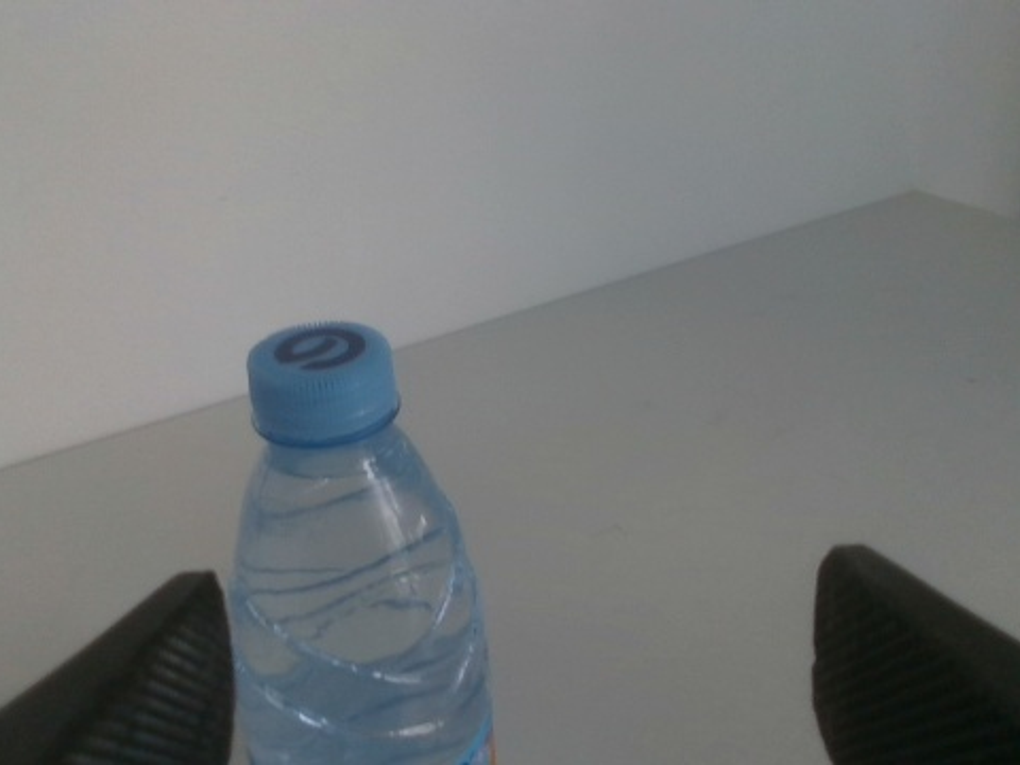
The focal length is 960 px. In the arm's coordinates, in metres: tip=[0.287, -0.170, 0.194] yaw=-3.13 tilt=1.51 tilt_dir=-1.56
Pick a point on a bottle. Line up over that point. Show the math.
Bottle: at (349, 606)
Spot straight below the gripper: below the image
Error right in the image ≈ -0.040 m
Error up in the image ≈ 0.081 m
Image right, in the arm's axes = (cos(yaw), sin(yaw)) = (cos(-3.13), sin(-3.13)) = (-1.000, -0.012)
Image up, in the arm's axes = (-sin(yaw), cos(yaw)) = (0.012, -1.000)
Move = error right × image right + error up × image up = -0.040 × (-1.000, -0.012) + 0.081 × (0.012, -1.000) = (0.041, -0.081) m
Goal = tip + move = (0.287, -0.170) + (0.041, -0.081) = (0.328, -0.251) m
Distance to move = √(0.041² + (-0.081)²) = 0.091 m
Lined up already (within 0.02 m)? 0.091 ≥ 0.02, so no
